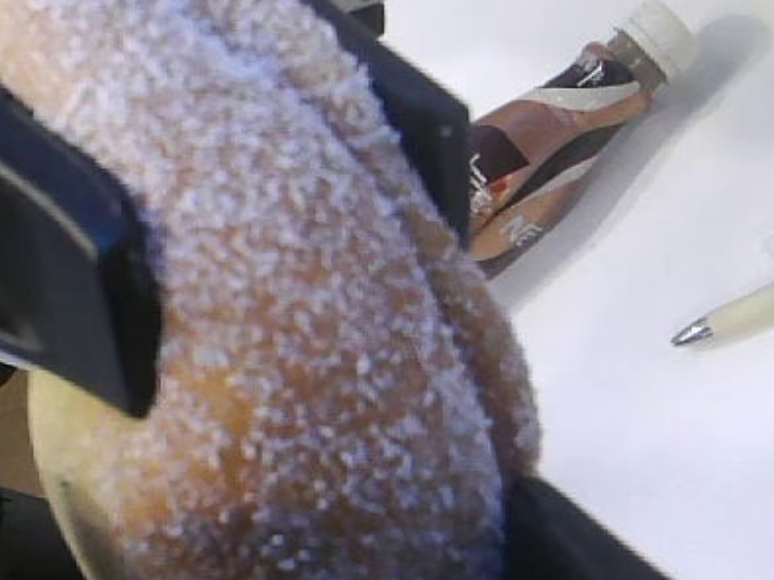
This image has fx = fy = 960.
- I need to line up with the bread. How far sideways?
- Right: 0.005 m.
